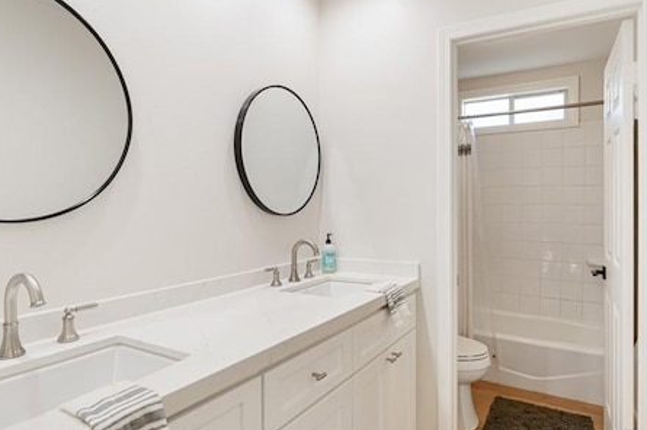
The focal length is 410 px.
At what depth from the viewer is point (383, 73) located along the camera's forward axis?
2.17 metres

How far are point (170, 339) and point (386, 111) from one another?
154cm

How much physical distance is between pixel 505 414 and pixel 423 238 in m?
1.40

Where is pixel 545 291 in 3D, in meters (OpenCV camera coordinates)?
(1.85, 0.63, 3.41)

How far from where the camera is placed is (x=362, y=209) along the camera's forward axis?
2.26 m

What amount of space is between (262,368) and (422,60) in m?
1.67

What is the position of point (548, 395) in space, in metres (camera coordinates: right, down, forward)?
(1.56, 1.25, 2.86)

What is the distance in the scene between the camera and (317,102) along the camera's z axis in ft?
7.80

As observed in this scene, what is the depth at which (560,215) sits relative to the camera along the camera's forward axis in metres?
3.33

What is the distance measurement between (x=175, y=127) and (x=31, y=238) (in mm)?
624

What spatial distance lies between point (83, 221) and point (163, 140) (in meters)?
0.41

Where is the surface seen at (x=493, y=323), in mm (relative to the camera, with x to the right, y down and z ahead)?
(1411, 892, 3412)

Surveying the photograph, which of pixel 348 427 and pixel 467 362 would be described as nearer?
pixel 348 427

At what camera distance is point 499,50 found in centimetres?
297

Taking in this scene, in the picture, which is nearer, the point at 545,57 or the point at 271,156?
the point at 271,156

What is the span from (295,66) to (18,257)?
1569 millimetres

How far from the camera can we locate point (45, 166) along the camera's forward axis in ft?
3.91

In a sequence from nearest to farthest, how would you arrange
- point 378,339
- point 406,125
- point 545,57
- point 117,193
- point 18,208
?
point 18,208 → point 117,193 → point 378,339 → point 406,125 → point 545,57

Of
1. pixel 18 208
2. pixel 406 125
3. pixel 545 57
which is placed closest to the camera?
pixel 18 208

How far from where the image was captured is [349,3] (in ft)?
7.47

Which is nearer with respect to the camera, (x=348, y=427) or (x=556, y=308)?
(x=348, y=427)

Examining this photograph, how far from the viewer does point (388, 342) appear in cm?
182

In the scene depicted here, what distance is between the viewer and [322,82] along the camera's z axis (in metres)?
2.38
